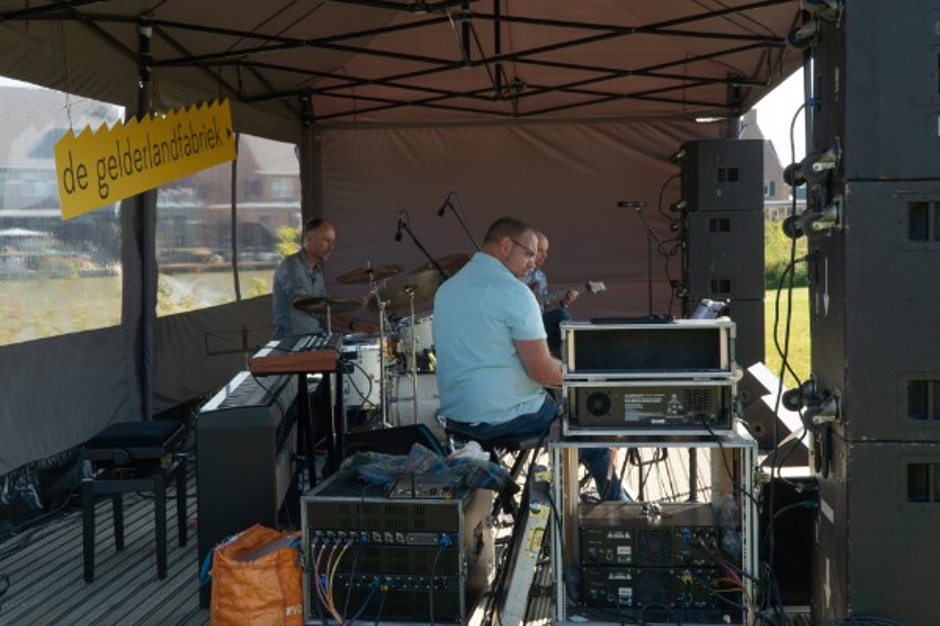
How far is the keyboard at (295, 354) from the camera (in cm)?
442.2
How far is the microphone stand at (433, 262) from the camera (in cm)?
635.9
